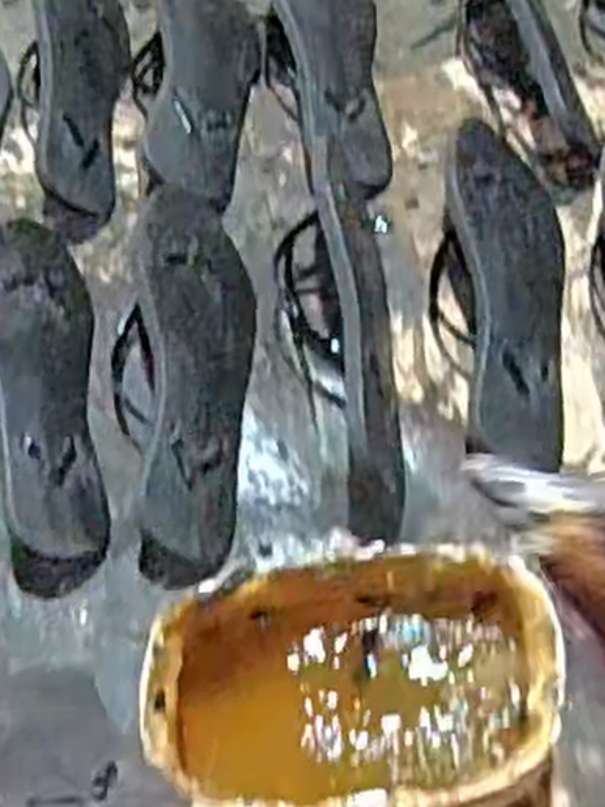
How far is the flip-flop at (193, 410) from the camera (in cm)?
69.4
